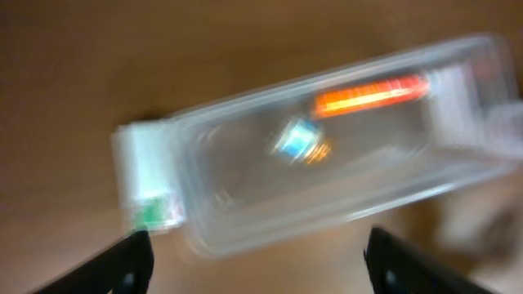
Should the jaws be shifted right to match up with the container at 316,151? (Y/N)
Y
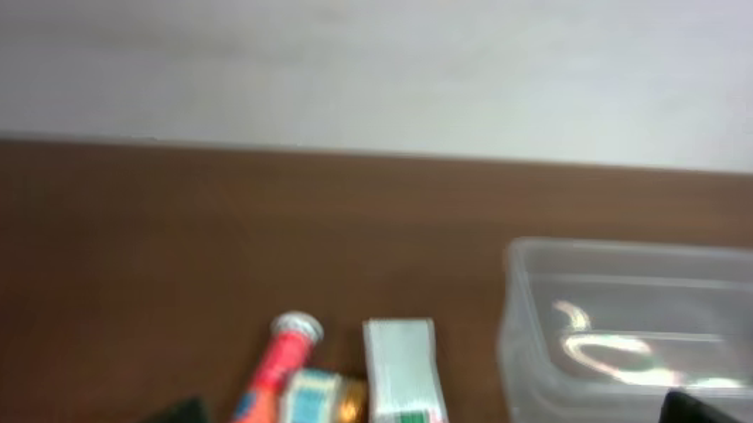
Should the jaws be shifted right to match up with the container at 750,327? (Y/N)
Y
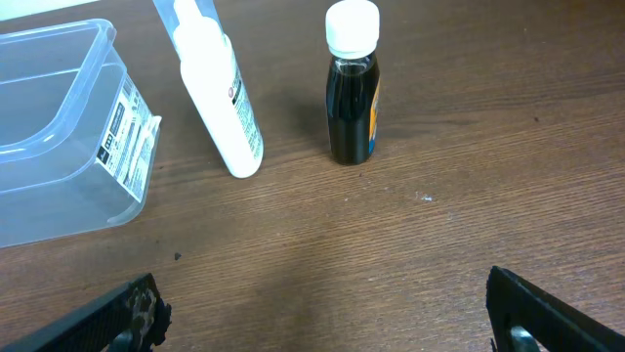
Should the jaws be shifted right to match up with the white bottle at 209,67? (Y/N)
N
